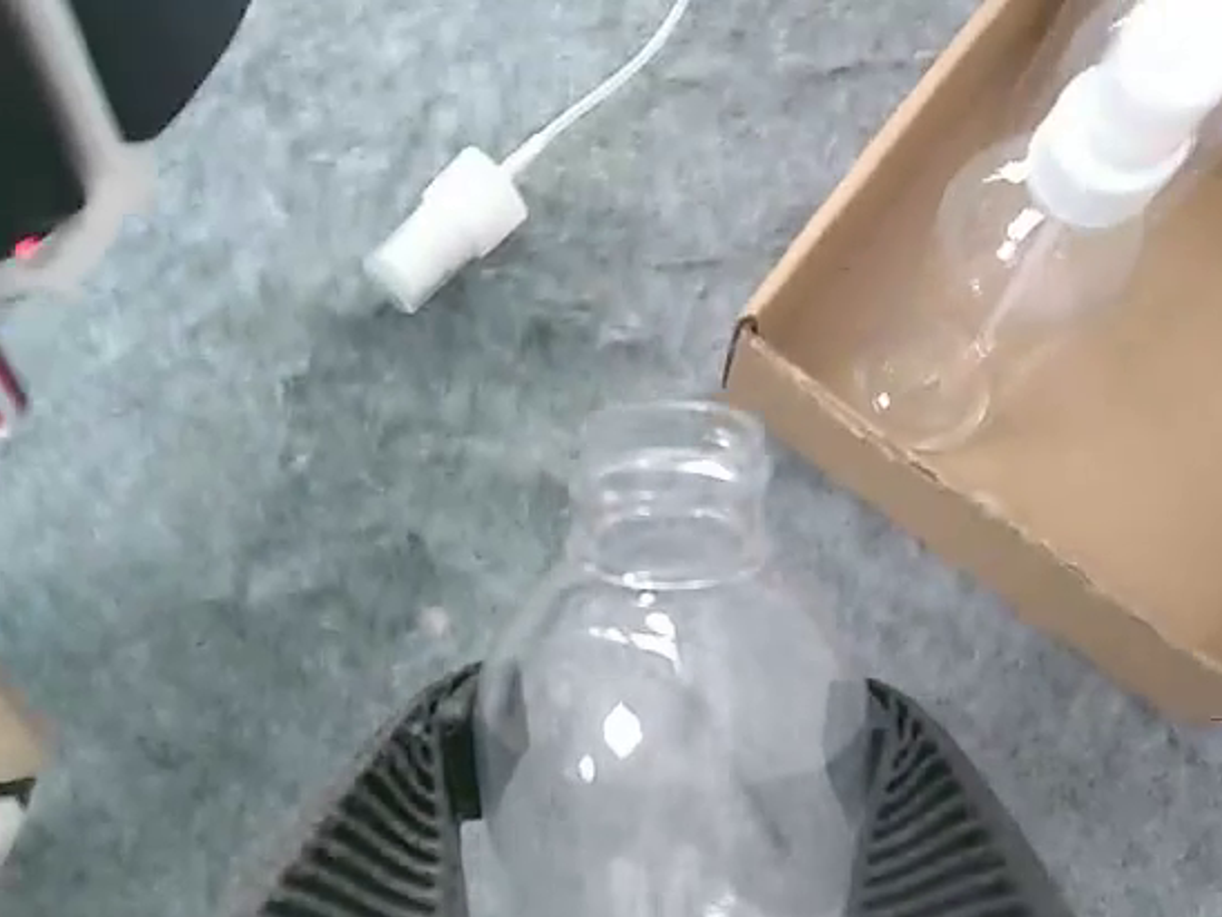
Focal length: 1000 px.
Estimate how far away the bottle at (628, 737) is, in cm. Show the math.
Physical size ≈ 4.6 cm
Edges: (478, 737), (866, 737)
Apparent size = 866 - 478 = 388 px
Depth = focal length × physical size / apparent size = 1000 × 4.6 / 388 = 11.9 cm
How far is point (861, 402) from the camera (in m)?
0.295
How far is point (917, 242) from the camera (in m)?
0.313
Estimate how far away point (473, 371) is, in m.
0.284
